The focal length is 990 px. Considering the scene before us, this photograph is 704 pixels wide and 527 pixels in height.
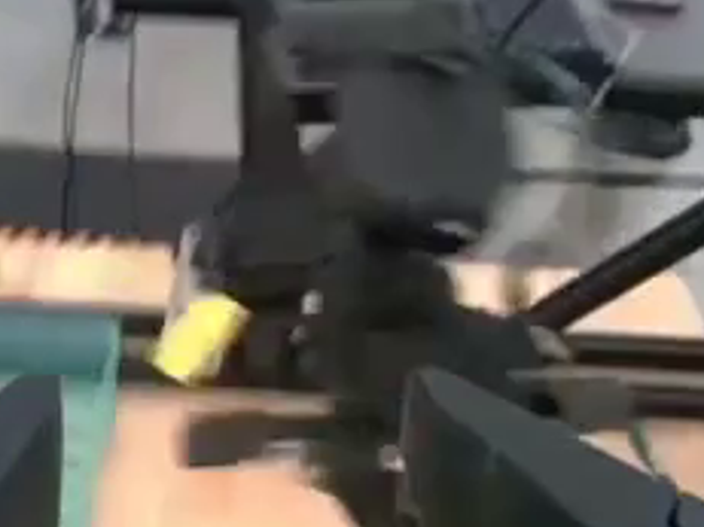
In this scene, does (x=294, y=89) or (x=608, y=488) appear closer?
(x=608, y=488)

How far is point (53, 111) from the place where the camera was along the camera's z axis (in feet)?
9.83

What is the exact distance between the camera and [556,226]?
8.601ft

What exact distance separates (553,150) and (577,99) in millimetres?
1816

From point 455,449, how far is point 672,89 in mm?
1116

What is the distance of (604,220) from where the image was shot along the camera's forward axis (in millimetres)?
2662

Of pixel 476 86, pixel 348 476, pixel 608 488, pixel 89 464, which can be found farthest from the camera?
pixel 89 464

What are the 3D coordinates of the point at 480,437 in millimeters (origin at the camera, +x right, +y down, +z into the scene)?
(11, 16, 92)

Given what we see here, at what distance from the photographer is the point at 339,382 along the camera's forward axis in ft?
1.34

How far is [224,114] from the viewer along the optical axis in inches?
119.39

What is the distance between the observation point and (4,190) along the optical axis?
2610mm

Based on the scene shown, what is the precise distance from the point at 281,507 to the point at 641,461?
264 millimetres

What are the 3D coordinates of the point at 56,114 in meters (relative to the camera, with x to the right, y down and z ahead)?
(-0.927, -0.469, 2.980)

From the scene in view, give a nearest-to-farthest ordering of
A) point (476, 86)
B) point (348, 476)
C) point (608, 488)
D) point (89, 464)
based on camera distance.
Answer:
1. point (608, 488)
2. point (476, 86)
3. point (348, 476)
4. point (89, 464)

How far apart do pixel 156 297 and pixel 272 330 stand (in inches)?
5.80

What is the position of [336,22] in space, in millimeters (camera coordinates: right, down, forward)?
(-8, -105, 437)

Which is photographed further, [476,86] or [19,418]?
[476,86]

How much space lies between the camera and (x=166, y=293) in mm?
871

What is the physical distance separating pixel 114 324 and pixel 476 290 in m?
0.33

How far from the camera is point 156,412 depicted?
75.8 centimetres

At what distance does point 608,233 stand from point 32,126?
1653 mm

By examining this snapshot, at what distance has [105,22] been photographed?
3.974ft

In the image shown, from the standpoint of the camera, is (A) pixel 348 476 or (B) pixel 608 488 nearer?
(B) pixel 608 488
